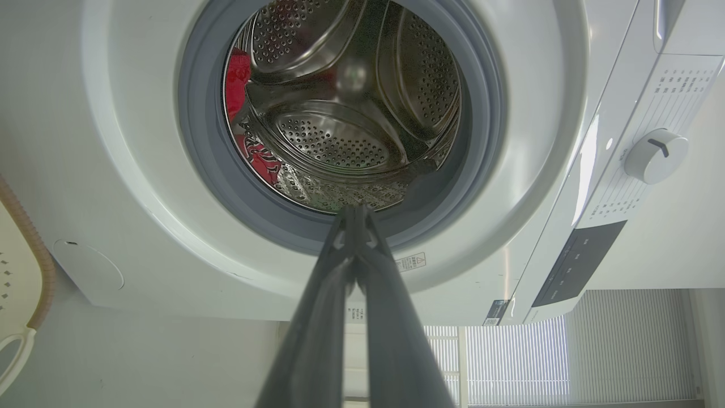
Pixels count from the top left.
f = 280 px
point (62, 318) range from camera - 444 mm.
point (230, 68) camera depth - 414 mm.
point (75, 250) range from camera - 394 mm.
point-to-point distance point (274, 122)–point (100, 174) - 433 mm.
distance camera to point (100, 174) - 318 mm.
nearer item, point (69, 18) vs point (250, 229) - Point (69, 18).
